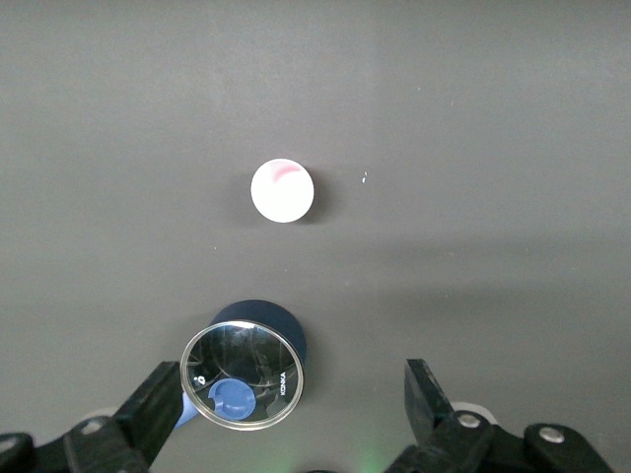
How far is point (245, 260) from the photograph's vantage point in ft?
1.87

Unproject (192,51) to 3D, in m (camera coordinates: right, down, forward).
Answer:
(-0.166, -0.249, 0.501)

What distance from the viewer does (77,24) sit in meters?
0.50

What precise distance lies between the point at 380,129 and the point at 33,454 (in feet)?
1.59

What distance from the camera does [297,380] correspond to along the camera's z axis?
52.0 cm

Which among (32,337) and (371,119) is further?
(32,337)

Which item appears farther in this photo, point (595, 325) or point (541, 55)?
point (595, 325)

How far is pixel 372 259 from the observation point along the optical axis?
0.56 m

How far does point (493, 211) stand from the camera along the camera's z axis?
52.7 centimetres

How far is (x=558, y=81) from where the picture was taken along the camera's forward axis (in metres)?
0.48

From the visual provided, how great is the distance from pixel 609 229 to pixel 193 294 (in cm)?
60.6

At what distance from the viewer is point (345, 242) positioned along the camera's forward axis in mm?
553

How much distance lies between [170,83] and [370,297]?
41.1 cm

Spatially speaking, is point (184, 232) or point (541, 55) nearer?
point (541, 55)

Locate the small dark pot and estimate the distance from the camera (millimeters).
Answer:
(253, 364), 526 millimeters

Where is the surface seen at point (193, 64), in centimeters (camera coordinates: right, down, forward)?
(-16.6, -23.4, 50.5)

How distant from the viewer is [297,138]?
52.0 centimetres

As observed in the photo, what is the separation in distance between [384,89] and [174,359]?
0.52 meters
